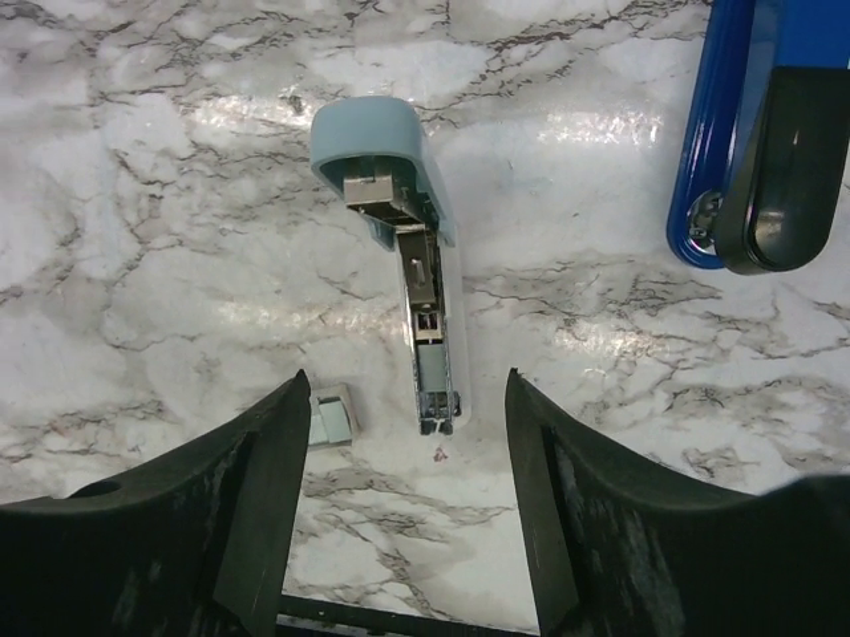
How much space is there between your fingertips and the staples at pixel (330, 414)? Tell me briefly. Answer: The staples at pixel (330, 414) sits 12.2cm from the gripper's fingertips.
